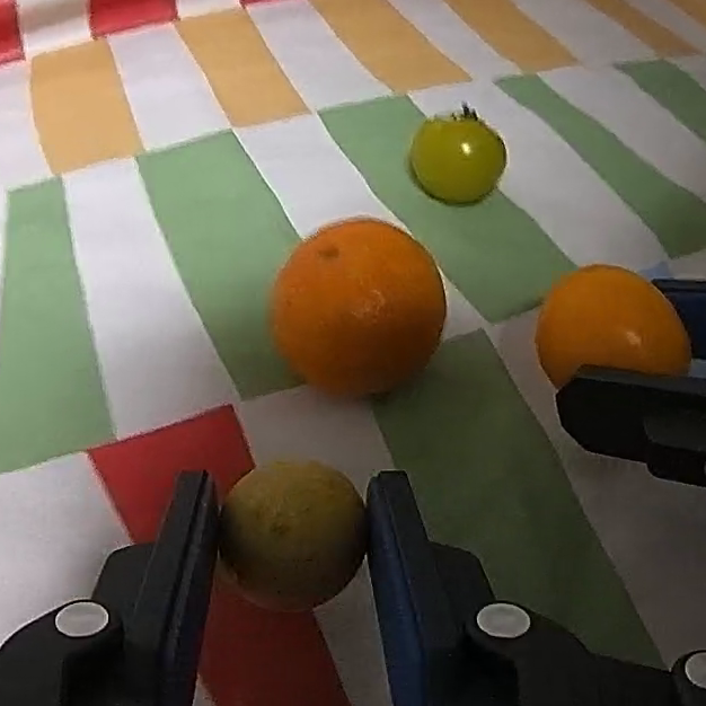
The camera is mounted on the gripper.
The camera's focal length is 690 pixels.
[request] As the camera sees it, on which side, left or right, is the small yellow fruit at (296,518) free to be touched without a sideways swipe also catching the green tomato at (458,157)?
[reply] left
[request] A robot reported the small yellow fruit at (296,518) as the more distant object compared with the green tomato at (458,157). Was that report accurate?
[reply] no
